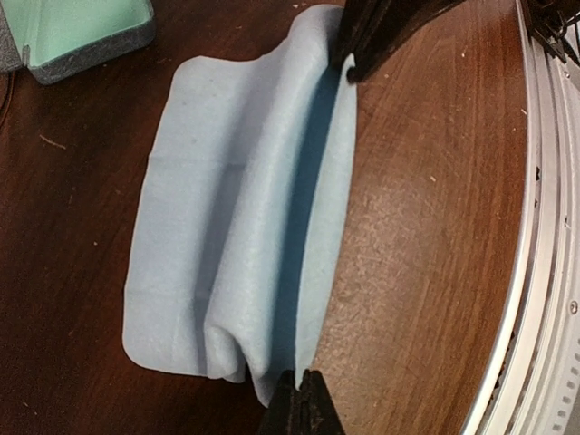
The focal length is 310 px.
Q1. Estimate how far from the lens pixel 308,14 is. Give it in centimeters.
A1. roughly 9.5cm

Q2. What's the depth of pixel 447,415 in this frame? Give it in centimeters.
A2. roughly 12.1cm

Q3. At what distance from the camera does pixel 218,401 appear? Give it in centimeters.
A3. roughly 10.0cm

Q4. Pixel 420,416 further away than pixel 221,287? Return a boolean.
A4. true

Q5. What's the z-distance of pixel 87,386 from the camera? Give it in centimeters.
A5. roughly 8.8cm

